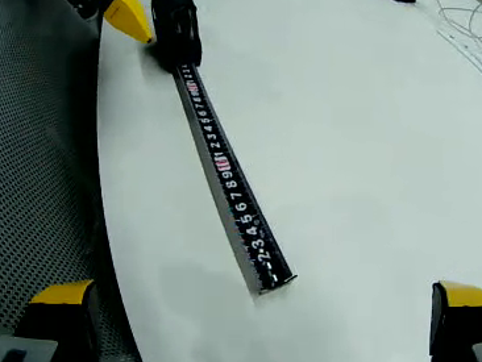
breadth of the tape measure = 28 mm
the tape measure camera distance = 181 mm
